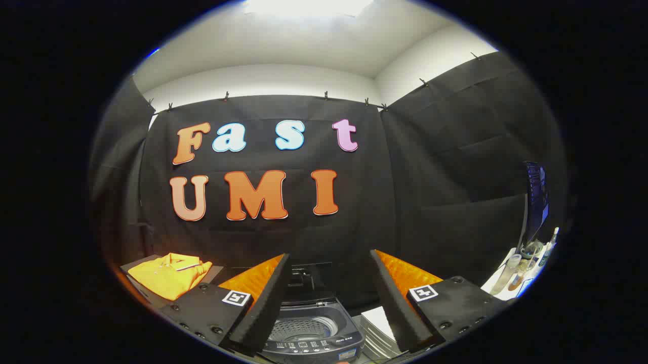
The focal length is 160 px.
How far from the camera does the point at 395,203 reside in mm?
1178

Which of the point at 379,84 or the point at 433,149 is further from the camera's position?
the point at 379,84

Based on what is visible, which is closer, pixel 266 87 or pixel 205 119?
pixel 205 119

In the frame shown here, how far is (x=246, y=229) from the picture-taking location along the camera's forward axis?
84.1cm

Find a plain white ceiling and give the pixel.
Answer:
[283, 50]

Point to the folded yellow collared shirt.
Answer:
(169, 275)

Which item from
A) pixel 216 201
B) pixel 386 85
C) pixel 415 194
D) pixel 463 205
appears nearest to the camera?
pixel 463 205

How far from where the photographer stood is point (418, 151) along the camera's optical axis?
1.01m

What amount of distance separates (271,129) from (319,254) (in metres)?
1.00

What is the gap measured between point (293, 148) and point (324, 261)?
0.88 meters

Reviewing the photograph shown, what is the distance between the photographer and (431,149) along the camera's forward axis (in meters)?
0.91

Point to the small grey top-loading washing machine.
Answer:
(311, 331)

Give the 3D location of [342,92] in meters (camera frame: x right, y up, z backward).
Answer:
(0.136, 1.044, -1.362)

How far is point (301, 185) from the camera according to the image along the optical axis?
3.229 ft

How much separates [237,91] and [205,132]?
51.7 centimetres

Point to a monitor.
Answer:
[535, 199]

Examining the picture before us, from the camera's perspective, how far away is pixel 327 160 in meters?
1.08

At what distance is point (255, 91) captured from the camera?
1057 millimetres

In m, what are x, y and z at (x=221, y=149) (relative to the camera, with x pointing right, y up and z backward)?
(-0.693, 0.259, -0.865)

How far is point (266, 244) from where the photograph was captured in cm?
86.2

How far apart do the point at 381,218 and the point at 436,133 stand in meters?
0.80
